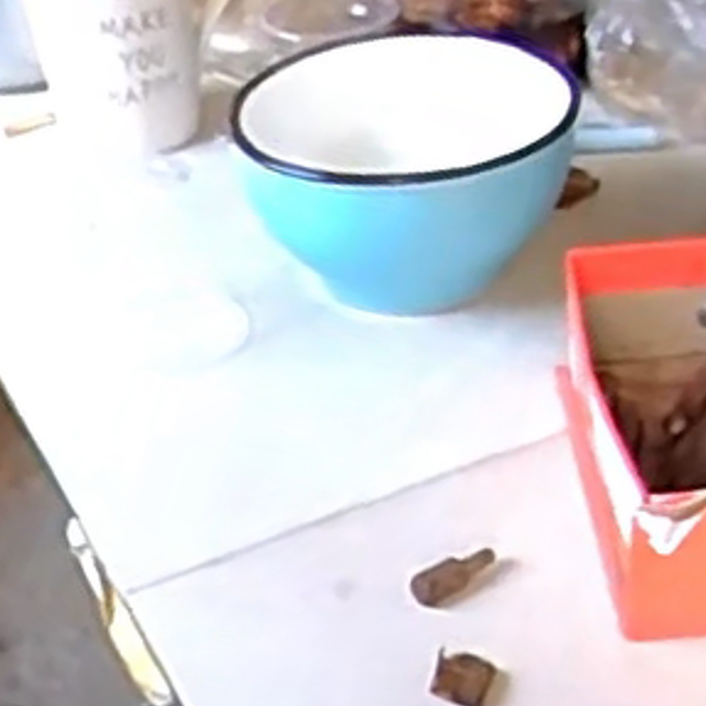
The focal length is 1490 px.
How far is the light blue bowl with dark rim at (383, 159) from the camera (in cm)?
62.2
